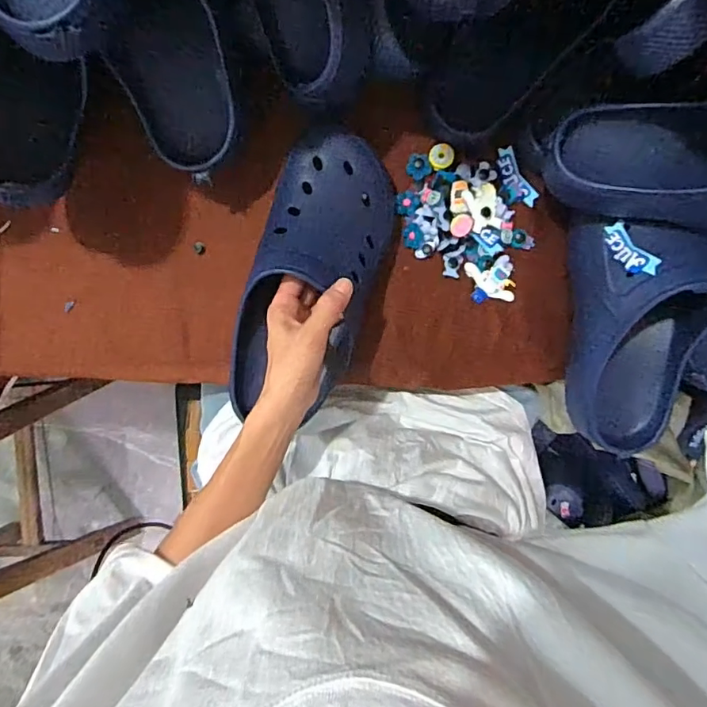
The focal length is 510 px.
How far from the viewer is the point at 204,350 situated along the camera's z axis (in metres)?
0.540

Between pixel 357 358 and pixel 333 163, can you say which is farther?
pixel 357 358

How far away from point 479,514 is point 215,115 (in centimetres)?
44.3

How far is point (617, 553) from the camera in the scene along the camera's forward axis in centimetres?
33.5

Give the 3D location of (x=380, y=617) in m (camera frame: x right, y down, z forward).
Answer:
(0.014, 0.136, 0.264)

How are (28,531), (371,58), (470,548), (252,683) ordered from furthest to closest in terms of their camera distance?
(28,531)
(371,58)
(470,548)
(252,683)

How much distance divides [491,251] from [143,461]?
1021mm

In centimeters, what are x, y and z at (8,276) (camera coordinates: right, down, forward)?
(-35.6, -8.0, 53.0)

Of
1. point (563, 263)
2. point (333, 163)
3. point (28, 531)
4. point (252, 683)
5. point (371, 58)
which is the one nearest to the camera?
point (252, 683)

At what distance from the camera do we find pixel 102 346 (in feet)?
1.800

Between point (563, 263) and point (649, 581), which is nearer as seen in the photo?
point (649, 581)

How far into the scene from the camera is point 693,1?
34.9 centimetres

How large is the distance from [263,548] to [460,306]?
12.48 inches

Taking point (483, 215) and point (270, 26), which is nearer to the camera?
point (270, 26)

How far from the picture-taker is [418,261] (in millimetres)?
523

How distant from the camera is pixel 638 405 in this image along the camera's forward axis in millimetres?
505

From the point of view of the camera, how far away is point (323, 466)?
0.524 metres

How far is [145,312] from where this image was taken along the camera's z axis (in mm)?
537

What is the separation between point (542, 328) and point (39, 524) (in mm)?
1063

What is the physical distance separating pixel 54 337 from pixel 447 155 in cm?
44.5

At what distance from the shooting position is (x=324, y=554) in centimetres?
31.6

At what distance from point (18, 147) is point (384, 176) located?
0.308 m

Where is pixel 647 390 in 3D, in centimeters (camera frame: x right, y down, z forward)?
(28.8, 3.6, 50.5)
